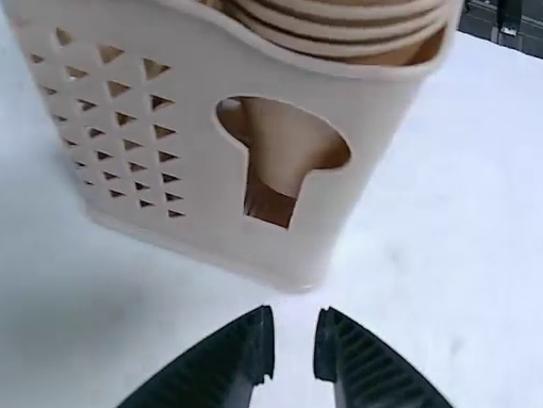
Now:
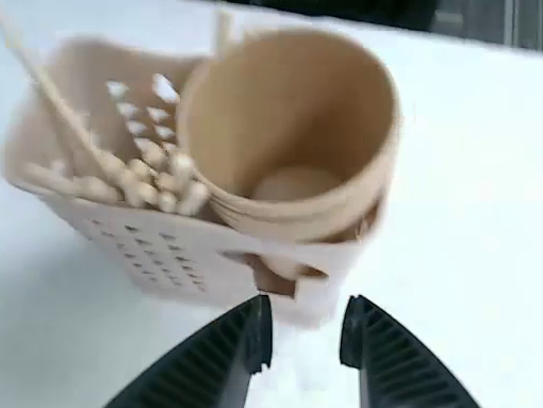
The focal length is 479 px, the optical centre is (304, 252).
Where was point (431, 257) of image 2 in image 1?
[433, 222]
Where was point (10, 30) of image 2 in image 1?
out of view
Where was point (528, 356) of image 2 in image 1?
[532, 339]
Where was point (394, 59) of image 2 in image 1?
hidden
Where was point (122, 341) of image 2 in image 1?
[61, 253]
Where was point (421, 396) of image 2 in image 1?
on the gripper
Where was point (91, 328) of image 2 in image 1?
[23, 232]
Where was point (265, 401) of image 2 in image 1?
hidden
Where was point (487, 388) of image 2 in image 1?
[485, 367]
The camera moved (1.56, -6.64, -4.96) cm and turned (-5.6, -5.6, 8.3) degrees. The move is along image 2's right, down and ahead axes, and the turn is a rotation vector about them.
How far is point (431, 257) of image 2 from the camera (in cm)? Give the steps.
Same point in image 1: (433, 222)
Lens distortion: small
With the camera's turn undone = (433, 222) rotated by (5.6, 5.6, -8.3) degrees = (477, 150)
Shift in y = 150 − 257 = -107 px
Pixels from centre = 150 − 252 = -102 px
Depth = (focal length × move down − pixels from centre × move ahead) / shift = (479 × (-6.64) − (-102) × (-4.96)) / (-107) = (-3180.56 − 505.92) / (-107) = -3686.48 / (-107) = 34.5 cm
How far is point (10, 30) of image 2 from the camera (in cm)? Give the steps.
Same point in image 1: out of view, so can't triangulate
Estimated depth ≈ 41.9 cm
